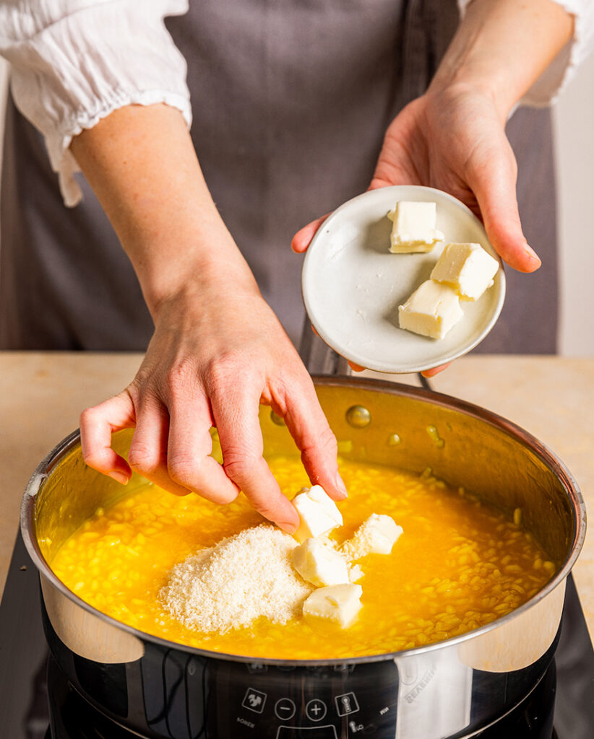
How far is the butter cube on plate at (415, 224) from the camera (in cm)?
68.0
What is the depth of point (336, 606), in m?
0.613
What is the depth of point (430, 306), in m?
0.668
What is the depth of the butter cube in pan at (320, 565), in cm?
62.7
